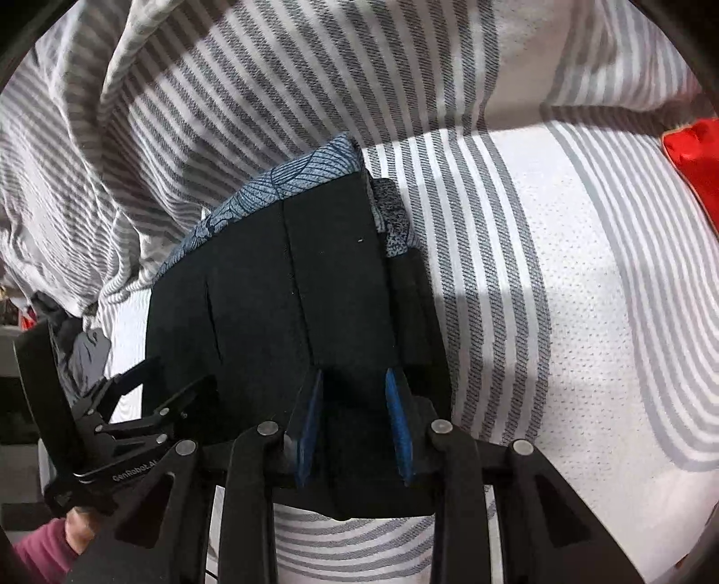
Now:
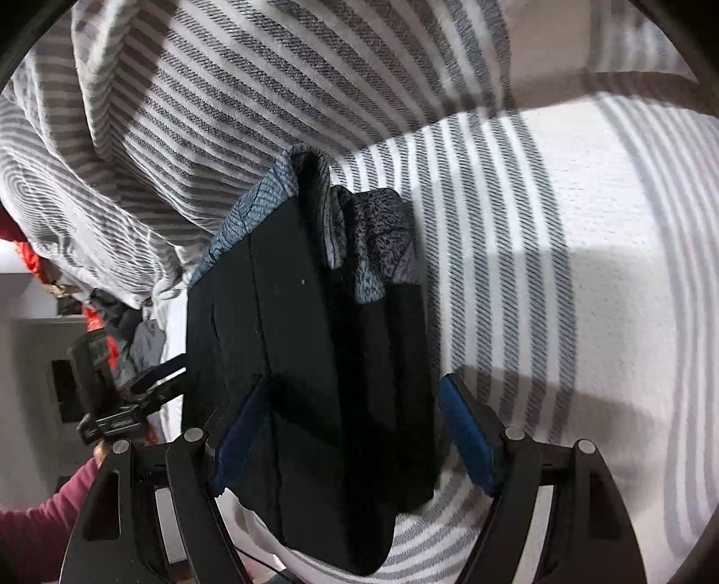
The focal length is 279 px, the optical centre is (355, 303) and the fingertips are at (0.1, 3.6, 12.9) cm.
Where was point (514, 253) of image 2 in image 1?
[493, 251]
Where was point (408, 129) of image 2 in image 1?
[396, 138]
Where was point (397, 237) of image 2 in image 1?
[402, 215]
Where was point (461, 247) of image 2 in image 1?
[447, 240]
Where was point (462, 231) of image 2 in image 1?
[447, 226]
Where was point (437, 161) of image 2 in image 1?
[421, 167]
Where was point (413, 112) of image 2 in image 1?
[405, 123]
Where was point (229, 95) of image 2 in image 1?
[266, 76]
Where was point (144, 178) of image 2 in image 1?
[133, 153]
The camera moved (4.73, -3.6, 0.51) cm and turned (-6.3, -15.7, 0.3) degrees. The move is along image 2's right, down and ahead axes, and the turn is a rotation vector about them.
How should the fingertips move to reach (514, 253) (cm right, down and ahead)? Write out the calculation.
In image 1: (493, 251)
Lens distortion: noticeable, but triangulation still works here
Corrected for the turn = (493, 251) rotated by (6.3, 15.7, -0.3) degrees = (613, 202)
Parallax in x = 613 - 514 = 99 px
Pixels from centre = 613 - 355 = 258 px
Depth = (focal length · move right - pixels from centre · move ahead) / parallax = (279 · 4.73 - 258 · 0.51) / 99 = (1319.67 - 131.58) / 99 = 1188.09 / 99 = 12.0 cm
Right of the camera ≈ 7.9 cm
Down from the camera ≈ -2.5 cm
Offset = (right, down, depth) - fingertips = (7.9, -2.5, 12.0) - (0.1, 3.6, 12.9) = (7.8, -6.1, -0.9) cm
If I closed now, would that point be between the fingertips? no
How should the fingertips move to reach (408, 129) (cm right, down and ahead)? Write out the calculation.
In image 1: (396, 138)
Lens distortion: noticeable, but triangulation still works here
Corrected for the turn = (396, 138) rotated by (6.3, 15.7, -0.3) degrees = (486, 76)
Parallax in x = 486 - 408 = 78 px
Pixels from centre = 486 - 355 = 131 px
Depth = (focal length · move right - pixels from centre · move ahead) / parallax = (279 · 4.73 - 131 · 0.51) / 78 = (1319.67 - 66.81) / 78 = 1252.86 / 78 = 16.1 cm
Right of the camera ≈ 3.6 cm
Down from the camera ≈ -11.9 cm
Offset = (right, down, depth) - fingertips = (3.6, -11.9, 16.1) - (0.1, 3.6, 12.9) = (3.5, -15.5, 3.2) cm
If I closed now, would that point be between the fingertips? no
